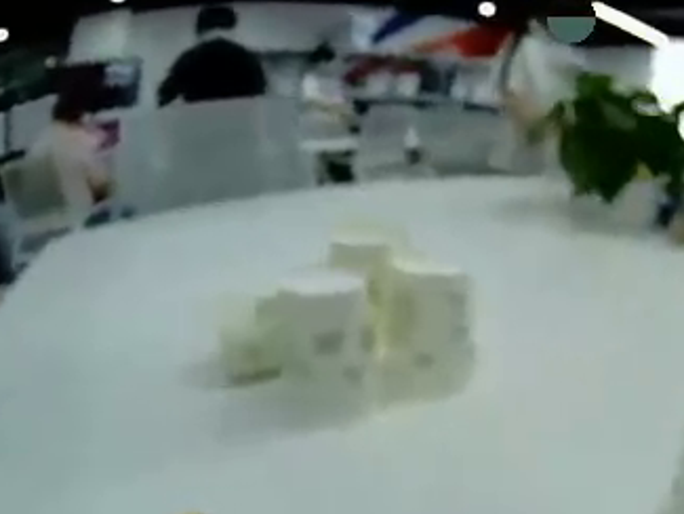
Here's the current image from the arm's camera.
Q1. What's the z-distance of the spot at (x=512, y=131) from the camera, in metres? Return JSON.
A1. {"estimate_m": 1.50}

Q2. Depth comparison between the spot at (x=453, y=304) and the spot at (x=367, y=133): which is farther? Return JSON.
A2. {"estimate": "spot at (x=367, y=133)"}

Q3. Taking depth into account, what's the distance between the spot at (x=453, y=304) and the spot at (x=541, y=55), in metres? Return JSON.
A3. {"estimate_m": 1.52}

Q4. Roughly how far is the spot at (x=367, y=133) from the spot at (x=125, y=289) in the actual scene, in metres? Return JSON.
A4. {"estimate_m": 2.50}

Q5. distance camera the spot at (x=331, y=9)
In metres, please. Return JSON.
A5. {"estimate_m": 4.86}

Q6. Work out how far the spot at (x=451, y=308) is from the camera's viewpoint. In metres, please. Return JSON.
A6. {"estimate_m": 0.27}

